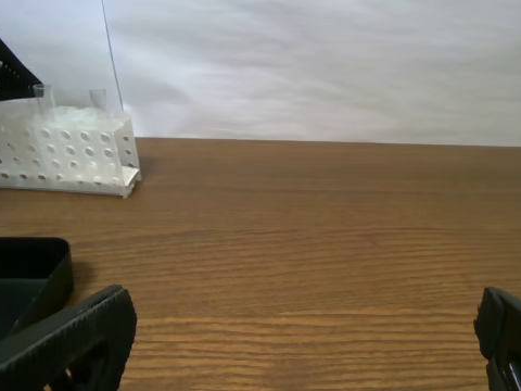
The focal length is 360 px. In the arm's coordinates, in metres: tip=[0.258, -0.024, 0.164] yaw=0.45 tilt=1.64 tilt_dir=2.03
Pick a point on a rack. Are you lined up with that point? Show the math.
Rack: at (55, 152)
Going straight down, the gripper lands: below the picture
Offset right in the picture ≈ -0.310 m
Offset up in the picture ≈ 0.294 m
Picture right, in the arm's axes = (cos(yaw), sin(yaw)) = (cos(0.45), sin(0.45)) = (0.900, 0.435)
Picture up, in the arm's axes = (-sin(yaw), cos(yaw)) = (-0.435, 0.900)
Move = offset right × picture right + offset up × picture up = -0.310 × (0.900, 0.435) + 0.294 × (-0.435, 0.900) = (-0.407, 0.130) m
New position = tip + move = (0.258, -0.024) + (-0.407, 0.130) = (-0.149, 0.106) m
Distance to move = √((-0.407)² + 0.130²) = 0.427 m
Lined up (within 0.02 m)? 0.427 ≥ 0.02, so no
